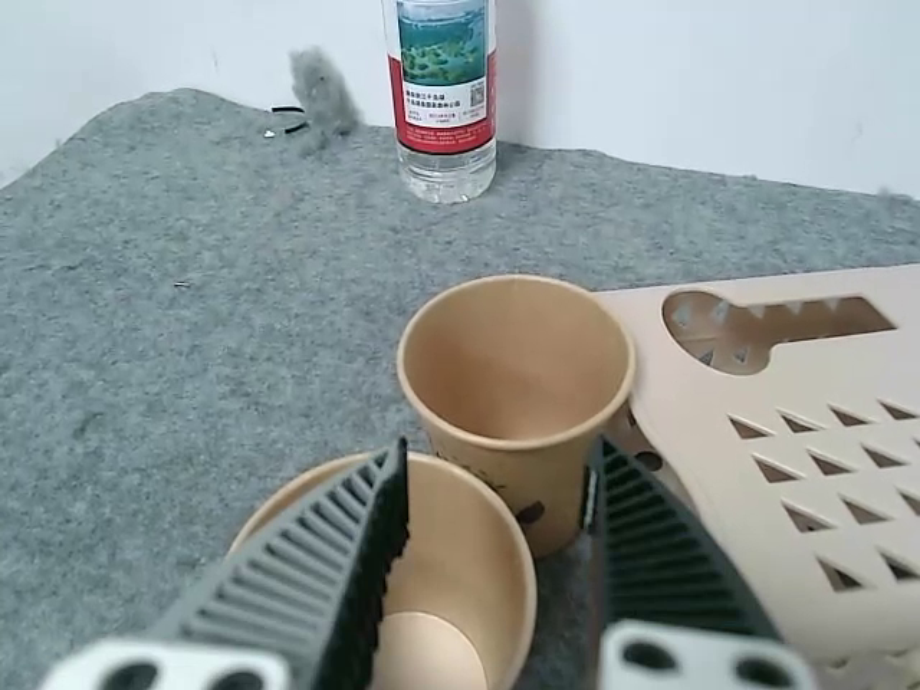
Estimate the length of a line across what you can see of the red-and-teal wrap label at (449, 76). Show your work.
Physical span ≈ 5.4 cm
Edges: (391, 76), (493, 76)
Apparent span = 493 - 391 = 102 px
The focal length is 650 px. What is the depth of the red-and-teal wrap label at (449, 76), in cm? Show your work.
Depth = focal length * physical span / apparent span = 650 * 5.4 / 102 = 34.4 cm
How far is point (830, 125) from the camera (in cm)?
36.4
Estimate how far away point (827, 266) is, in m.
0.331
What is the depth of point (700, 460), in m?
0.166
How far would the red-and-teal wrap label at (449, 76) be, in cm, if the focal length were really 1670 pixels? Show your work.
Depth = focal length * physical span / apparent span = 1670 * 5.4 / 102 = 88.4 cm
